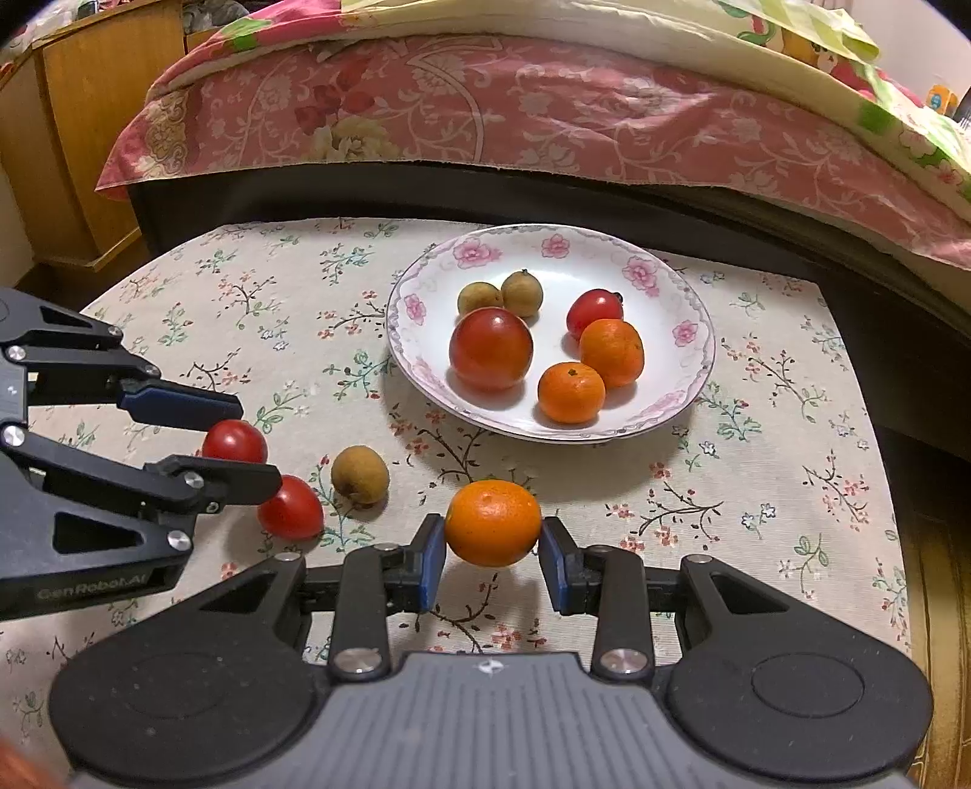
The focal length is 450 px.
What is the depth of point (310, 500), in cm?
18.8
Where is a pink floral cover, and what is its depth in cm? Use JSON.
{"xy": [581, 110], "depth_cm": 27.1}
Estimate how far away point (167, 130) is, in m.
0.329
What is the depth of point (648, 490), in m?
0.212
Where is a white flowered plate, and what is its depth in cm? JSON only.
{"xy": [571, 261], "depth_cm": 29.9}
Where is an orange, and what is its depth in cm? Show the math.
Location: (493, 519)
Edges: (487, 566), (498, 480)
Apparent size = √((498 − 487)² + (566 − 480)²) = 87 px
Physical size ≈ 2.7 cm
Distance from the camera = focal length × physical size ÷ apparent size = 450 × 2.7 ÷ 87 = 14.0 cm
